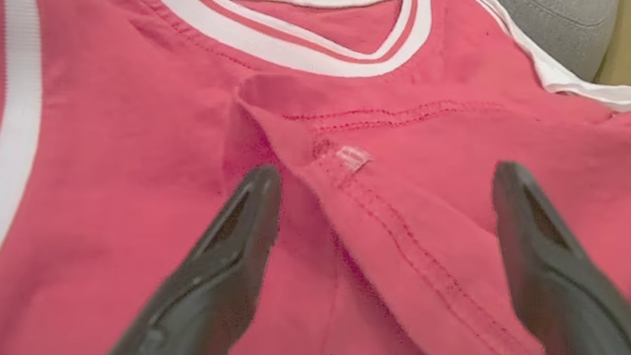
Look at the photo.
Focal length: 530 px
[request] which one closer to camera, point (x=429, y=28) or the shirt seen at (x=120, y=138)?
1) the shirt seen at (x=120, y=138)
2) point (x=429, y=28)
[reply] 1
